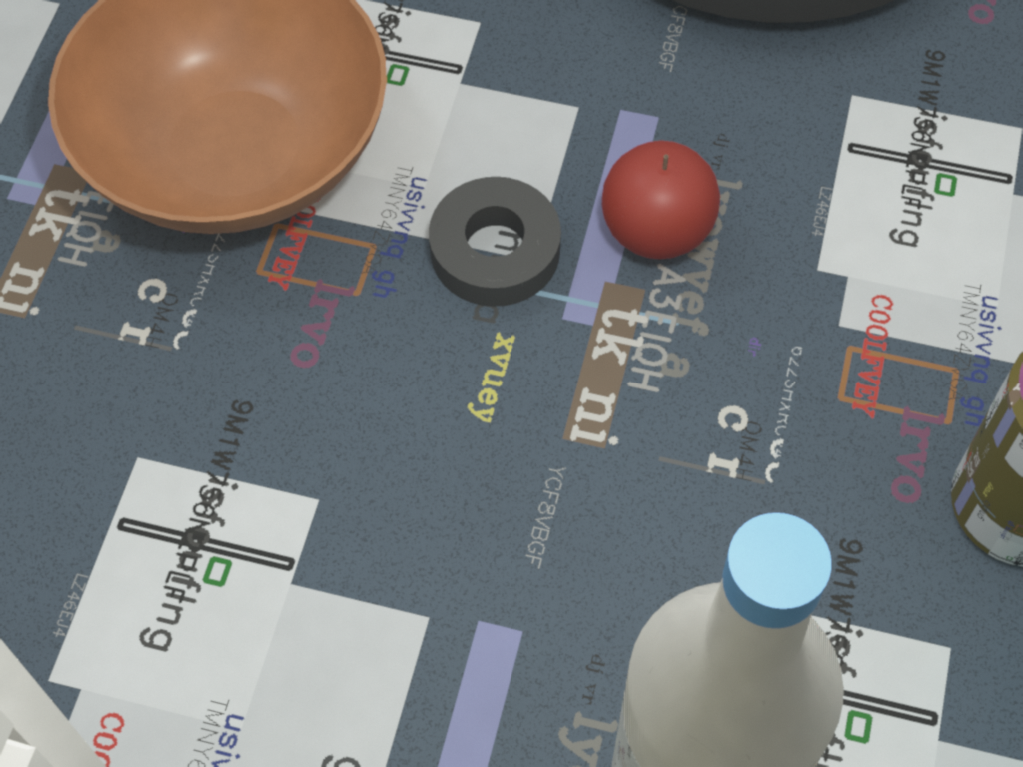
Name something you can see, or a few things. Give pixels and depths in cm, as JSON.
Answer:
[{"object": "bottle", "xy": [738, 662], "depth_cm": 52.6}]

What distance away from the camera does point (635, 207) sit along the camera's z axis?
84.9 cm

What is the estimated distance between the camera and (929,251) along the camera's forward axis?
0.892m

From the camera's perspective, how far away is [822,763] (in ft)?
2.500

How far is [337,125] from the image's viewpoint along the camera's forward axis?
36.15 inches

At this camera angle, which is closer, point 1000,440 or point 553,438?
point 1000,440

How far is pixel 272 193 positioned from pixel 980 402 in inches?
15.42

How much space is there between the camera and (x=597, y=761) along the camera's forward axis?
30.04 inches

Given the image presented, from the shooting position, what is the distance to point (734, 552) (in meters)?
0.488

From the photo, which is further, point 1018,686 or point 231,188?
point 231,188

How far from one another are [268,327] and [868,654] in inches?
13.68

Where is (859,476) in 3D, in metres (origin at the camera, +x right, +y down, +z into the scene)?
(0.174, 0.047, 0.830)

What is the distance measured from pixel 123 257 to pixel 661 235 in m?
0.289

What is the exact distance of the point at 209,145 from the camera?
924 millimetres

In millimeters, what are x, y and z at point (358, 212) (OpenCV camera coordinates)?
(-84, -94, 907)

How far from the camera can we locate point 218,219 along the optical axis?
32.89 inches

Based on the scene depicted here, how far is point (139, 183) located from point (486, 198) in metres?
0.189

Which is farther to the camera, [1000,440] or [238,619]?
[238,619]
